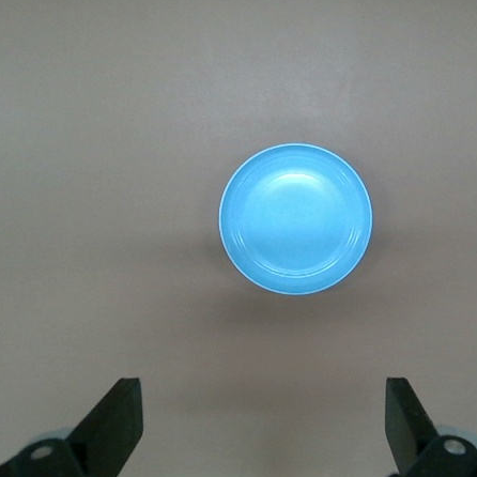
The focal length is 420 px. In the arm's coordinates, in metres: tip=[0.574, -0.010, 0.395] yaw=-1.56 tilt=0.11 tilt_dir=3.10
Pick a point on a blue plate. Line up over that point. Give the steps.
Blue plate: pixel (295, 215)
Going straight down, the gripper lands at: (285, 218)
Gap right in the picture ≈ 0.015 m
Gap up in the picture ≈ 0.004 m
Picture right, in the arm's axes = (cos(yaw), sin(yaw)) = (cos(-1.56), sin(-1.56)) = (0.011, -1.000)
Picture up, in the arm's axes = (-sin(yaw), cos(yaw)) = (1.000, 0.011)
Move = gap right × picture right + gap up × picture up = 0.015 × (0.011, -1.000) + 0.004 × (1.000, 0.011) = (0.004, -0.015) m
New position = tip + move = (0.574, -0.010) + (0.004, -0.015) = (0.578, -0.025) m
Distance to move = √(0.004² + (-0.015)²) = 0.016 m
Lined up to begin with (within 0.02 m)? 0.016 < 0.02, so yes
